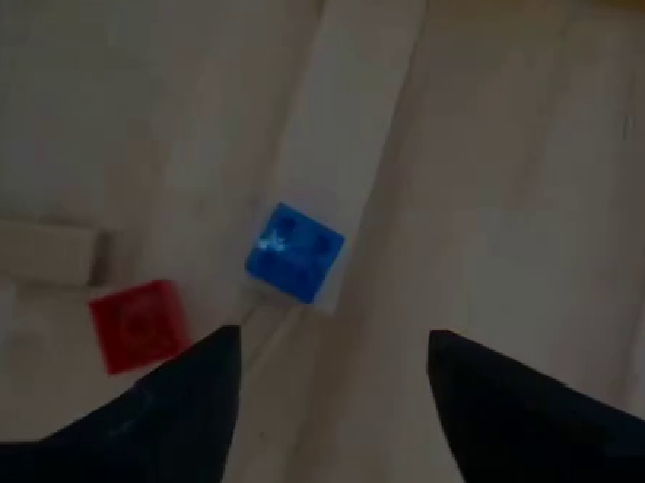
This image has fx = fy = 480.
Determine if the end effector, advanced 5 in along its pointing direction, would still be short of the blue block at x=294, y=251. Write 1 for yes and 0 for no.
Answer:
0
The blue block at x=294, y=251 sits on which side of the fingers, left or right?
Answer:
left
